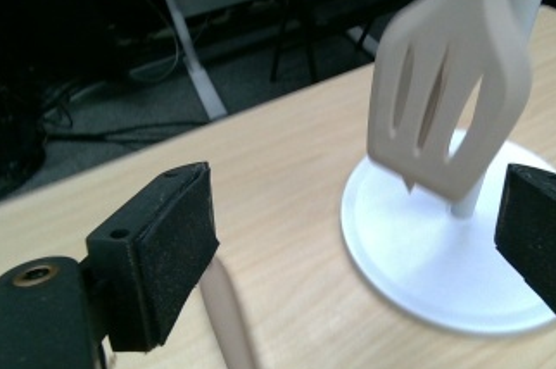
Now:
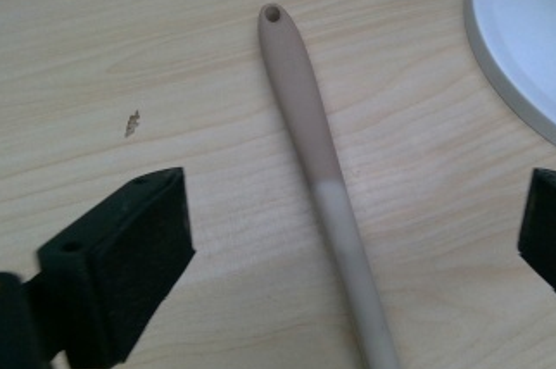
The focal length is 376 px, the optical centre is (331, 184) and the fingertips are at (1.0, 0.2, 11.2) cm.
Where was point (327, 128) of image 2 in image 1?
[248, 343]
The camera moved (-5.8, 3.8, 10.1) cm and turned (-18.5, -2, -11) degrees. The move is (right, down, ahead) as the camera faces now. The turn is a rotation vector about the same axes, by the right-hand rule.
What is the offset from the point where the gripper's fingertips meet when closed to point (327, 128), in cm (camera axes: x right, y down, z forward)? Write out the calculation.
Match in image 1: (248, 343)
Lens distortion: small
Corrected for the turn = (248, 343) rotated by (18.5, 2, 11) degrees = (252, 197)
Disparity in x = 252 - 327 = -75 px
Pixels from centre = 252 - 331 = -79 px
Depth = (focal length · move right - pixels from centre · move ahead) / disparity = (376 · (-5.8) - (-79) · 10.1) / (-75) = (-2180.8 - (-797.9)) / (-75) = -1382.9 / (-75) = 18.4 cm
Right of the camera = (x - centre x) · depth / focal length = (327 - 331) · 18.4 / 376 = -0.2 cm
Down from the camera = (y - centre y) · depth / focal length = (128 - 184) · 18.4 / 376 = -2.7 cm
Offset = (right, down, depth) - fingertips = (-0.2, -2.7, 18.4) - (1.0, 0.2, 11.2) = (-1.2, -2.9, 7.2) cm
Between the fingers? no
